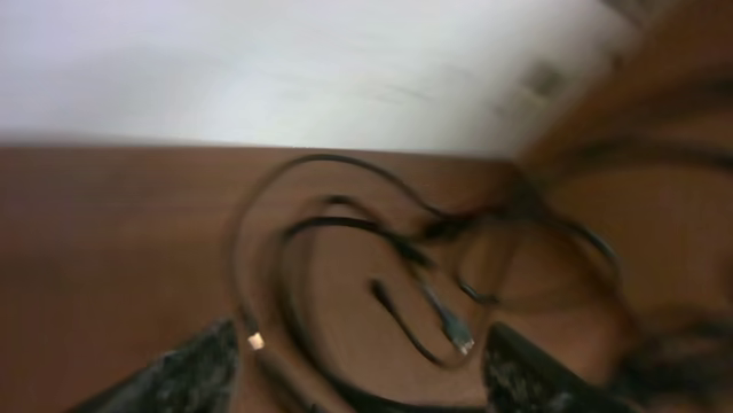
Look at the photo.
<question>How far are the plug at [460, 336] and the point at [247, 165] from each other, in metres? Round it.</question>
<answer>0.38 metres</answer>
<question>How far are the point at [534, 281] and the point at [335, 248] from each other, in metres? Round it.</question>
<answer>0.39 metres</answer>
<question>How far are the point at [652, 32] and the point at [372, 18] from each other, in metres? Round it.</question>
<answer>0.63 metres</answer>
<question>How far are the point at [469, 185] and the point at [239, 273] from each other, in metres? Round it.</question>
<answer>0.52 metres</answer>
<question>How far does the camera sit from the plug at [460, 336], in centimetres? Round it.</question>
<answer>51 centimetres</answer>
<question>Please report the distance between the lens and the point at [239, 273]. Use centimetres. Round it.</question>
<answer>42 centimetres</answer>
